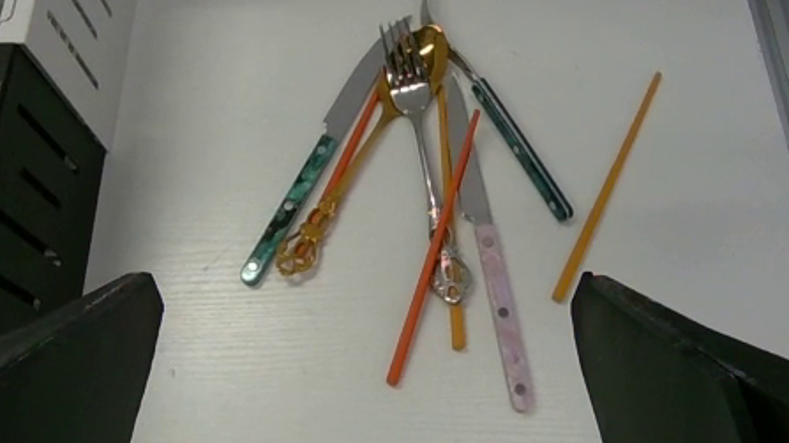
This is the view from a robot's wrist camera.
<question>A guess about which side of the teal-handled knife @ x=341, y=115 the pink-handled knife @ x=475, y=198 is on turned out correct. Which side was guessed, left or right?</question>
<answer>right</answer>
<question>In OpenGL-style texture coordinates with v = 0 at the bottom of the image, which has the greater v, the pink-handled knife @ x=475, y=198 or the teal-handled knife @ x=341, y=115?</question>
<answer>the teal-handled knife</answer>
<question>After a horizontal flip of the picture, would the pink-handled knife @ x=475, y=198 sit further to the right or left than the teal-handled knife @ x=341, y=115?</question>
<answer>left</answer>
